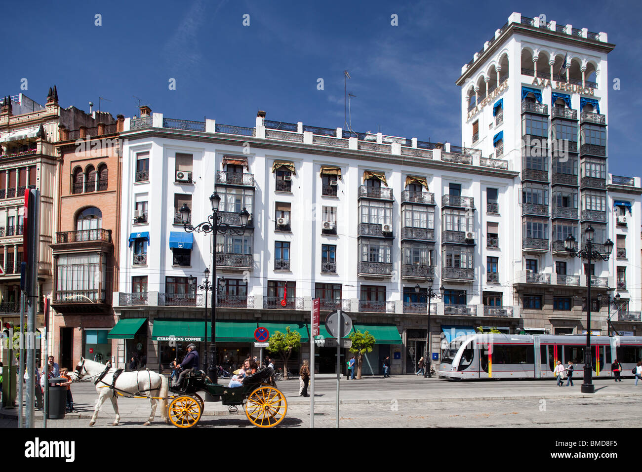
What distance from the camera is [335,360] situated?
37812 mm

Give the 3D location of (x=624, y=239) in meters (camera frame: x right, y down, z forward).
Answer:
(27.15, 0.33, 47.34)

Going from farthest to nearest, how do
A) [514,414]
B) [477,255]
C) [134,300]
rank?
[477,255] > [134,300] > [514,414]

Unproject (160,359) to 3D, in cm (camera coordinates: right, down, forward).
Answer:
(-1045, 806, 3450)

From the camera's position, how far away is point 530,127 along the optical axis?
145 feet

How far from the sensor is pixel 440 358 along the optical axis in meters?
39.2

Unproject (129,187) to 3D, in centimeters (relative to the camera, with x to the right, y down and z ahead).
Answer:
(-1338, -336, 3691)

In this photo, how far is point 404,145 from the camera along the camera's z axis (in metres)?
43.2

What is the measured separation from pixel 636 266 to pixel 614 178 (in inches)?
323

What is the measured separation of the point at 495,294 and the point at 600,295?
9.88 m

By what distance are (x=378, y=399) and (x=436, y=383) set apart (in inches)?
470

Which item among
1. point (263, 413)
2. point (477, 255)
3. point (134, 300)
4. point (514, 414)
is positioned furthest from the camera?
point (477, 255)

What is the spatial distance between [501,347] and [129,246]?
2516 cm

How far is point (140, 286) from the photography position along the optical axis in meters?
35.6

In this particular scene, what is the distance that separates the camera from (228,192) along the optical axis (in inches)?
1469

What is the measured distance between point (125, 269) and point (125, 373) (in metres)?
24.9

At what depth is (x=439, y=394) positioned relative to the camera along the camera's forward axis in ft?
69.9

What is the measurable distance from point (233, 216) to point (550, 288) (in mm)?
26207

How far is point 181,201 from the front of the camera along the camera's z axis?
122 ft

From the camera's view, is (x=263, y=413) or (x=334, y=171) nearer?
(x=263, y=413)

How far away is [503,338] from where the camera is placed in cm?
3222

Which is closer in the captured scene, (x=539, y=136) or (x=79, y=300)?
(x=79, y=300)

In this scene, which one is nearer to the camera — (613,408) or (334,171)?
(613,408)
